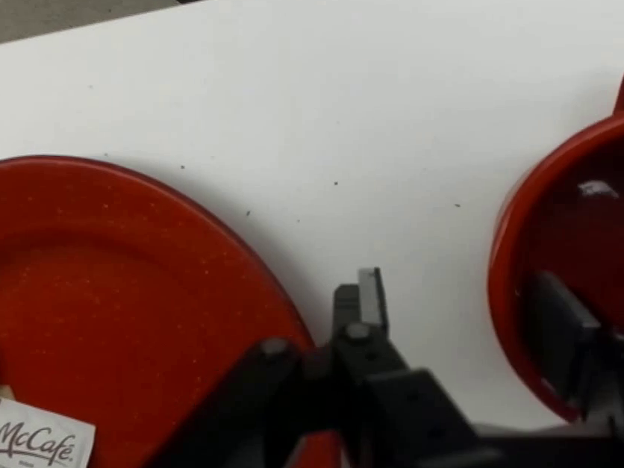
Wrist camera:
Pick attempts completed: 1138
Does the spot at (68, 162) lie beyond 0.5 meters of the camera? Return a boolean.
false

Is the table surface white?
Yes, the surface is white.

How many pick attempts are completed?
1138 pick attempts

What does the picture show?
A dark gripper is over a white surface with a red plate holding a McCafé packet on the left and a red cup or bowl on the right.

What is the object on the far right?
It is a round red container, like a cup or bowl.

